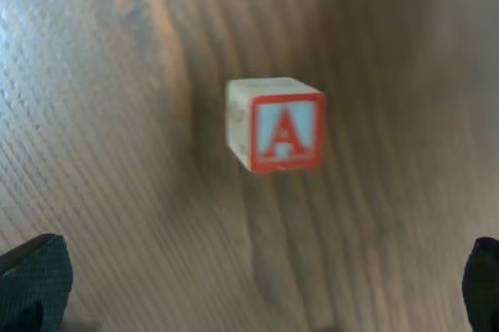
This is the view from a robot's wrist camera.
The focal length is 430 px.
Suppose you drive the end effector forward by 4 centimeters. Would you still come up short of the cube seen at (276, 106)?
Yes.

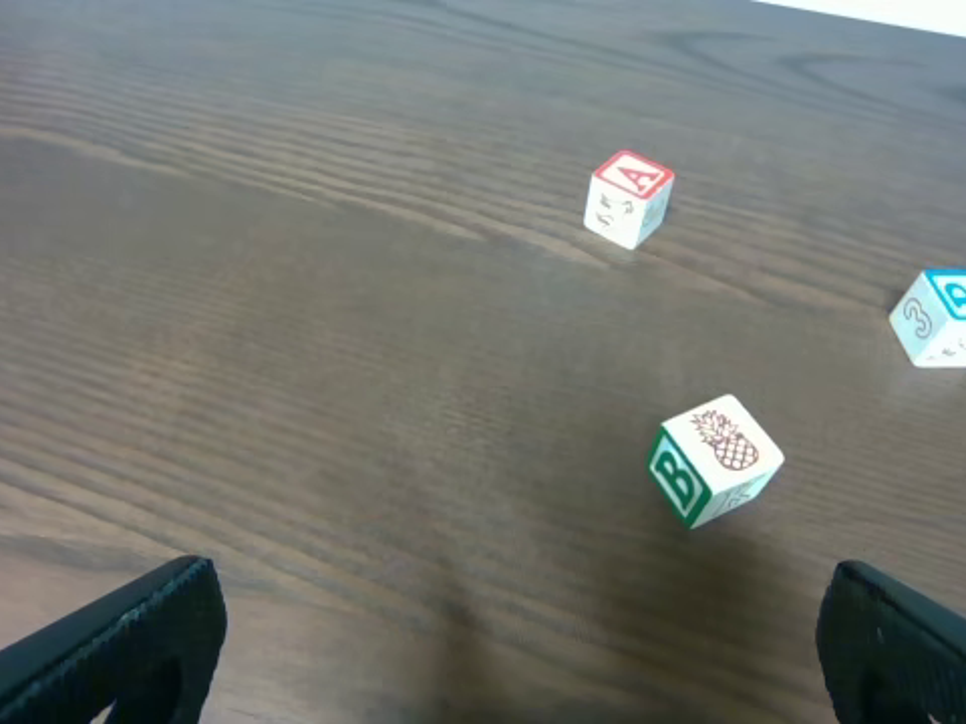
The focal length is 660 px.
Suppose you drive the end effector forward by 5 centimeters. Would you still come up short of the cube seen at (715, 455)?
Yes.

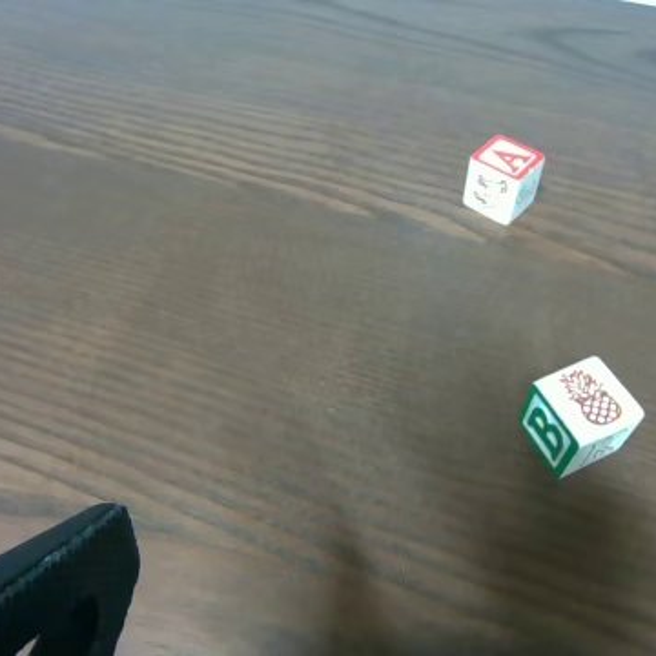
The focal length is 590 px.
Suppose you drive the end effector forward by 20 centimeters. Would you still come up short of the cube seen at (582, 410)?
No.

